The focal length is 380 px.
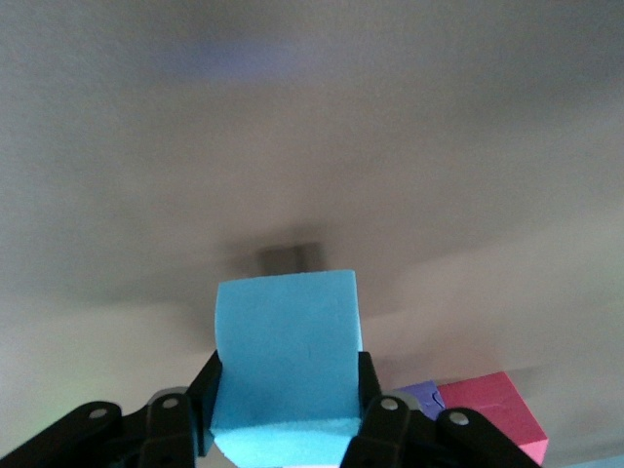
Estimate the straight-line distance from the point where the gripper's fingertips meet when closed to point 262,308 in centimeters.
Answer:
3.9

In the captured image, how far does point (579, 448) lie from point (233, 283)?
0.59 m

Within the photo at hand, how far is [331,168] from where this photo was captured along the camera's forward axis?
158 mm

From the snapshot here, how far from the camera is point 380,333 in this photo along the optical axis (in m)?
0.25

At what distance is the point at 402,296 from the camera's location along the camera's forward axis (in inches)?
8.82

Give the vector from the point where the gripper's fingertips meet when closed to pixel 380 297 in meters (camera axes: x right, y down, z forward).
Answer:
(0.049, -0.027, 0.058)

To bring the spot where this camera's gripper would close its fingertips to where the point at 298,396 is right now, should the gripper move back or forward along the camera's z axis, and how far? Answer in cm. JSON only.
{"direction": "back", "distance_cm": 3.6}

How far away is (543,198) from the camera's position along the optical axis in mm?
186

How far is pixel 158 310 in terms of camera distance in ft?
0.67

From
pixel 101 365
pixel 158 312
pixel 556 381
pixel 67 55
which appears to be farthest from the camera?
pixel 556 381

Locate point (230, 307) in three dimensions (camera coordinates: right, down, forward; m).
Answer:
(-0.034, 0.028, 0.151)

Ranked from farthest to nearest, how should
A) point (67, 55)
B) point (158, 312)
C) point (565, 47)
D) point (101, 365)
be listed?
point (101, 365)
point (158, 312)
point (565, 47)
point (67, 55)

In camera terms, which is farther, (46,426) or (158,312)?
(46,426)

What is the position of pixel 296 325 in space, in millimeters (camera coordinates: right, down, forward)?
(-7, 33, 142)

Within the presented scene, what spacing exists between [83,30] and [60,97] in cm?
2.4

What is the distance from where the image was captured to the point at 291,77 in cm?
13.1

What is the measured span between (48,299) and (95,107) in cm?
11.0

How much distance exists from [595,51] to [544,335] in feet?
0.70

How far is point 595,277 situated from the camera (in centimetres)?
23.9

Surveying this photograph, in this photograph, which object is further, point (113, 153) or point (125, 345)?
point (125, 345)

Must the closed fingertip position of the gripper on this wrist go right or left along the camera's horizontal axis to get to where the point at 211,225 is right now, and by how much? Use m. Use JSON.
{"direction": "left", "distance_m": 0.036}

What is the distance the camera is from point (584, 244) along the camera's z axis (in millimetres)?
215

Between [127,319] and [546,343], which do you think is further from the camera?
[546,343]

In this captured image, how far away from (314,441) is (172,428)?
54 mm

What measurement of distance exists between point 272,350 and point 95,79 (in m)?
0.11

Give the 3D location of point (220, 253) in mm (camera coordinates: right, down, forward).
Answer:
(-45, 8, 181)

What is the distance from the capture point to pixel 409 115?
0.15m
